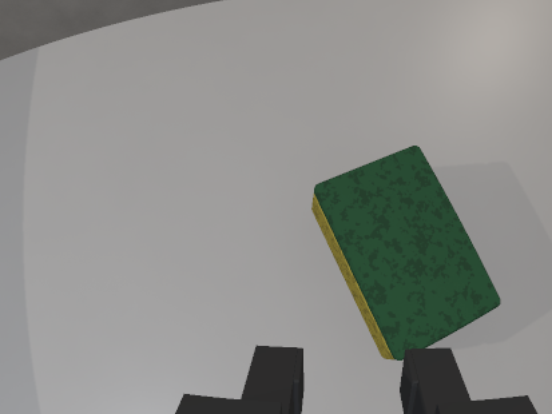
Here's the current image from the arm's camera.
**Question:** Which object, the sponge at x=402, y=253 or pixel x=501, y=32, has more distance to the camera? Answer in a sentence.
**Answer:** It's pixel x=501, y=32.

**Question:** depth of pixel x=341, y=80
Answer in a sentence.
**Answer:** It's about 0.252 metres away.

**Question:** pixel x=524, y=62 vs pixel x=72, y=305, which is further away
Tell me briefly.
**Answer:** pixel x=524, y=62

**Question:** Report the depth value at pixel x=412, y=249. Answer in a sentence.
**Answer:** It's 0.185 metres away.

**Question:** Guess how far pixel x=119, y=330 is from the lens. Tell me briefly.
**Answer:** Depth: 0.210 metres.

**Question:** how far away is pixel x=130, y=210 from pixel x=412, y=249
Tell me briefly.
**Answer:** approx 0.150 metres

**Question:** For this image, determine the depth of pixel x=130, y=210. Tell me briefly.
**Answer:** Roughly 0.230 metres.

